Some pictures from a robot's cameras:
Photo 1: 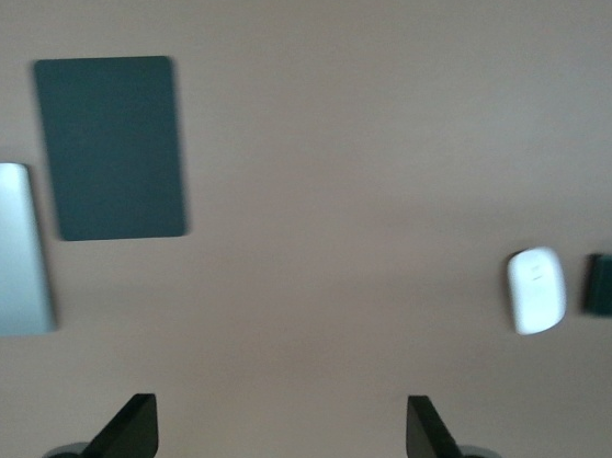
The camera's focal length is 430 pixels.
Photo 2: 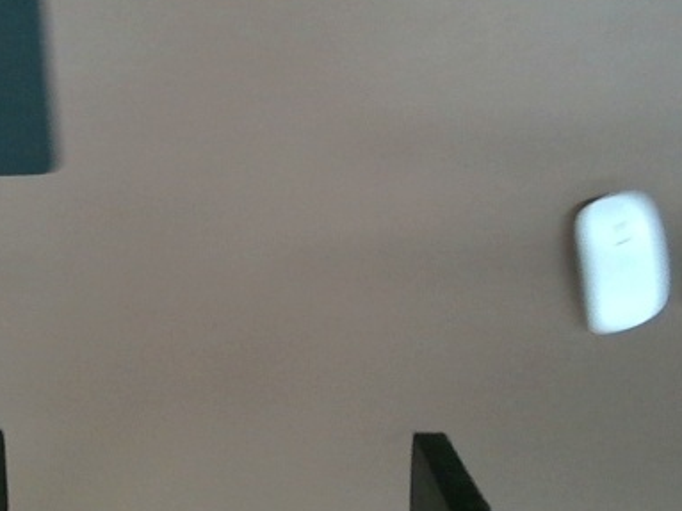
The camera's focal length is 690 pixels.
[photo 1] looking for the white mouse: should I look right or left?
right
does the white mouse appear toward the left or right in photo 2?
right
